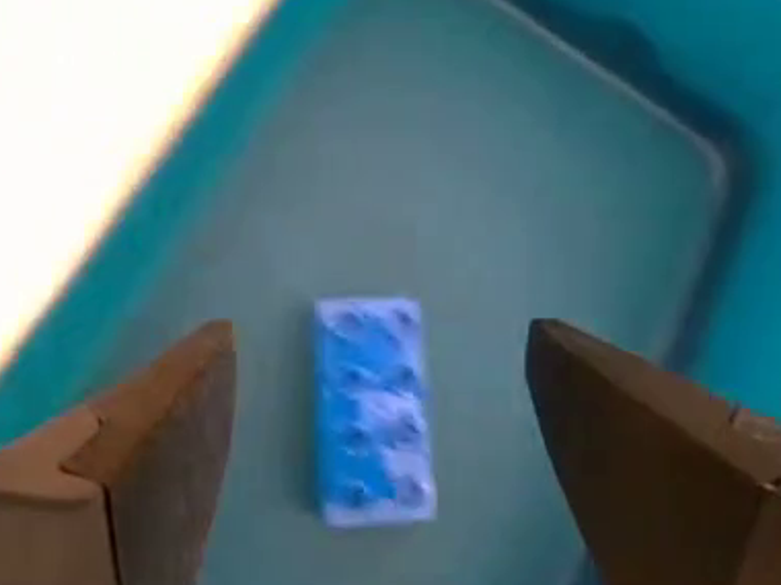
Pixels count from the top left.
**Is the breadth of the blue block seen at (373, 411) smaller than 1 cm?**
no

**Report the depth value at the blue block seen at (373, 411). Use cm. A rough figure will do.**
Looks like 19 cm.

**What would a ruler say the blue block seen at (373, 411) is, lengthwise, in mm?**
Roughly 63 mm at its longest.

